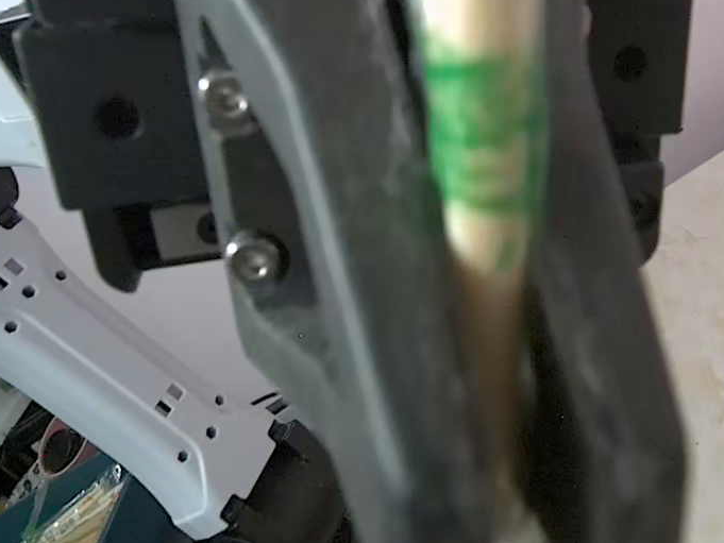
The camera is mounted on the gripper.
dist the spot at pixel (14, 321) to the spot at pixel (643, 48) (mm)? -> 369 mm
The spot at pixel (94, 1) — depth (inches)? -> 3.8 in
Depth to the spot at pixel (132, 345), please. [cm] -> 43.1 cm
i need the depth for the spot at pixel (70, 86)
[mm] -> 108 mm
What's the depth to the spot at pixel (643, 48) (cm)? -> 11.1 cm
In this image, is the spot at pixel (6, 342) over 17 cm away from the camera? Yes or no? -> yes
